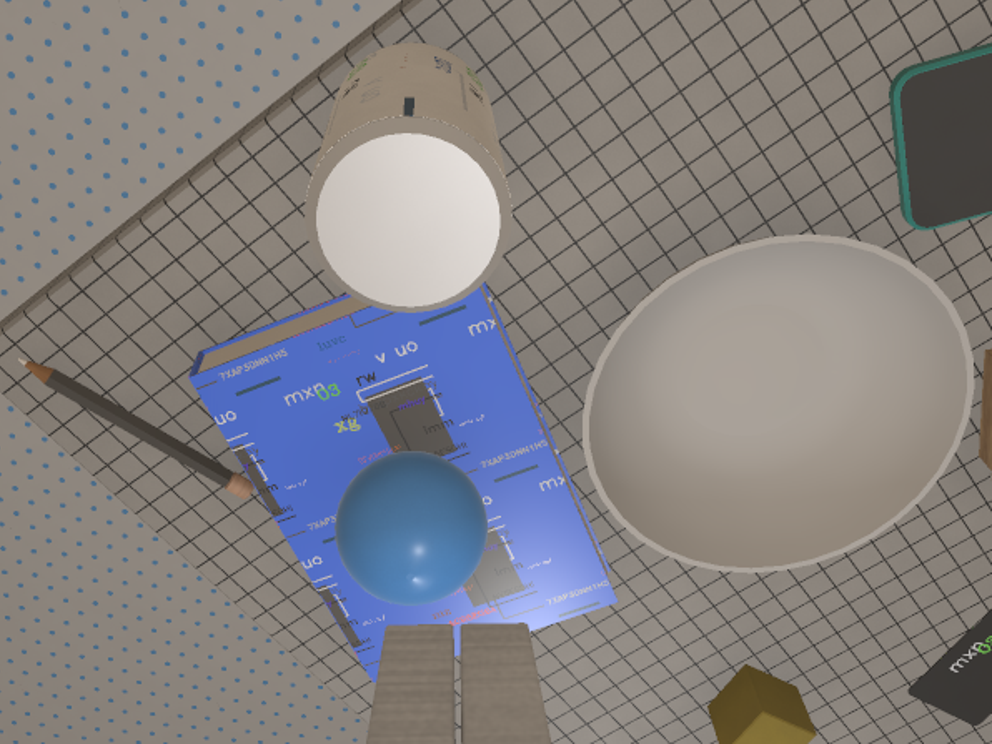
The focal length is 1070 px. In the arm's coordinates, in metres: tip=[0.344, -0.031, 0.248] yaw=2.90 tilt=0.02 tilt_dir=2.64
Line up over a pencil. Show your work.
Pencil: at (140, 428)
Spot straight below the gripper: (438, 129)
Error right in the image ≈ -0.140 m
Error up in the image ≈ -0.171 m
Image right, in the arm's axes = (cos(yaw), sin(yaw)) = (cos(2.90), sin(2.90)) = (-0.971, 0.239)
Image up, in the arm's axes = (-sin(yaw), cos(yaw)) = (-0.239, -0.971)
Move = error right × image right + error up × image up = -0.140 × (-0.971, 0.239) + (-0.171) × (-0.239, -0.971) = (0.177, 0.133) m
Target = tip + move = (0.344, -0.031) + (0.177, 0.133) = (0.521, 0.102) m
Distance to move = √(0.177² + 0.133²) = 0.221 m
Already lined up (within 0.02 m)? 0.221 ≥ 0.02, so no
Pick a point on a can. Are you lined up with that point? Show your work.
Can: at (410, 182)
Spot straight below the gripper: (438, 129)
Error right in the image ≈ -0.009 m
Error up in the image ≈ -0.015 m
Image right, in the arm's axes = (cos(yaw), sin(yaw)) = (cos(2.90), sin(2.90)) = (-0.971, 0.239)
Image up, in the arm's axes = (-sin(yaw), cos(yaw)) = (-0.239, -0.971)
Move = error right × image right + error up × image up = -0.009 × (-0.971, 0.239) + (-0.015) × (-0.239, -0.971) = (0.012, 0.012) m
Target = tip + move = (0.344, -0.031) + (0.012, 0.012) = (0.356, -0.019) m
Distance to move = √(0.012² + 0.012²) = 0.017 m
Lined up (within 0.02 m)? 0.017 < 0.02, so yes
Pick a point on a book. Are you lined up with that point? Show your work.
Book: at (395, 398)
Spot straight below the gripper: (438, 129)
Error right in the image ≈ -0.020 m
Error up in the image ≈ -0.148 m
Image right, in the arm's axes = (cos(yaw), sin(yaw)) = (cos(2.90), sin(2.90)) = (-0.971, 0.239)
Image up, in the arm's axes = (-sin(yaw), cos(yaw)) = (-0.239, -0.971)
Move = error right × image right + error up × image up = -0.020 × (-0.971, 0.239) + (-0.148) × (-0.239, -0.971) = (0.055, 0.139) m
Target = tip + move = (0.344, -0.031) + (0.055, 0.139) = (0.399, 0.108) m
Distance to move = √(0.055² + 0.139²) = 0.149 m
Lined up (within 0.02 m)? 0.149 ≥ 0.02, so no
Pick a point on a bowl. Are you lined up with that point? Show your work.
Bowl: at (778, 403)
Spot straight below the gripper: (438, 129)
Error right in the image ≈ 0.160 m
Error up in the image ≈ -0.166 m
Image right, in the arm's axes = (cos(yaw), sin(yaw)) = (cos(2.90), sin(2.90)) = (-0.971, 0.239)
Image up, in the arm's axes = (-sin(yaw), cos(yaw)) = (-0.239, -0.971)
Move = error right × image right + error up × image up = 0.160 × (-0.971, 0.239) + (-0.166) × (-0.239, -0.971) = (-0.116, 0.199) m
Target = tip + move = (0.344, -0.031) + (-0.116, 0.199) = (0.228, 0.168) m
Distance to move = √((-0.116)² + 0.199²) = 0.230 m
Lined up (within 0.02 m)? 0.230 ≥ 0.02, so no
